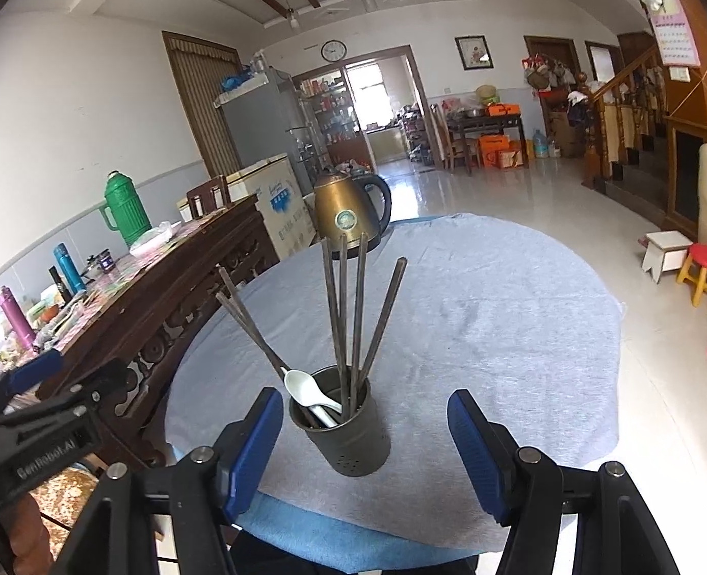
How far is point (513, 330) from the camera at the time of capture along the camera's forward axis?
0.407m

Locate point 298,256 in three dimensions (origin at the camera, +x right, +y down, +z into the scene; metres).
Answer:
(-0.165, -0.094, 0.925)

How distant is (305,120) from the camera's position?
3420 millimetres

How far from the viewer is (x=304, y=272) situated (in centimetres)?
80.9

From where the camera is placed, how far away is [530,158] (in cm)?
380.8

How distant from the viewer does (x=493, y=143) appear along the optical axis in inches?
141.21

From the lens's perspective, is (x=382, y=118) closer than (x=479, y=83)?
No

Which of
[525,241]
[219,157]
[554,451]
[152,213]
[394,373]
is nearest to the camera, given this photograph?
[554,451]

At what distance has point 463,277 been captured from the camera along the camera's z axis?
1.848 feet

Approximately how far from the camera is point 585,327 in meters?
0.356

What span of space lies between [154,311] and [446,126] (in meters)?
4.441

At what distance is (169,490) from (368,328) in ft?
1.511

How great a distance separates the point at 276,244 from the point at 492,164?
3225 millimetres

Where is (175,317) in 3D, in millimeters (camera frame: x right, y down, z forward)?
(-422, 63, 653)

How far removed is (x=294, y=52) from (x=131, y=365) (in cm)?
486.1

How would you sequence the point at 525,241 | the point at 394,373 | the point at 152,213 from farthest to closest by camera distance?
the point at 152,213 > the point at 525,241 > the point at 394,373

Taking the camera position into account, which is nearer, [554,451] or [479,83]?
[554,451]

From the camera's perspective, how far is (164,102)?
186.6 cm

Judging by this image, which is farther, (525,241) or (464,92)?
(464,92)

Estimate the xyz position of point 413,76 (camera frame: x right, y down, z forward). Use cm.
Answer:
(84.0, -312.2, 379.1)

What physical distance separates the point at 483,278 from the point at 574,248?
5.170 ft

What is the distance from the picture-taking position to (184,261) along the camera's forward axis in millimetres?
713

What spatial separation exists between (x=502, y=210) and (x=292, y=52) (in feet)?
12.601
